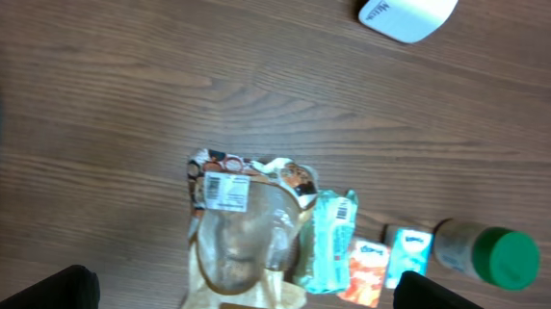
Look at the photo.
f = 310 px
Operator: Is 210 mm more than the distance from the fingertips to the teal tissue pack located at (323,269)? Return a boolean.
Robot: false
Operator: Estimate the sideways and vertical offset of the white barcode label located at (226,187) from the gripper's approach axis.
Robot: left by 18 mm; down by 86 mm
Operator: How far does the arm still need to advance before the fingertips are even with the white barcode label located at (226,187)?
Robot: 221 mm
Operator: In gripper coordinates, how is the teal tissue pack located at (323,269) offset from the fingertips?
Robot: right by 89 mm; down by 176 mm; forward by 196 mm
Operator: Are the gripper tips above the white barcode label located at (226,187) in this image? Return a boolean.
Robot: false
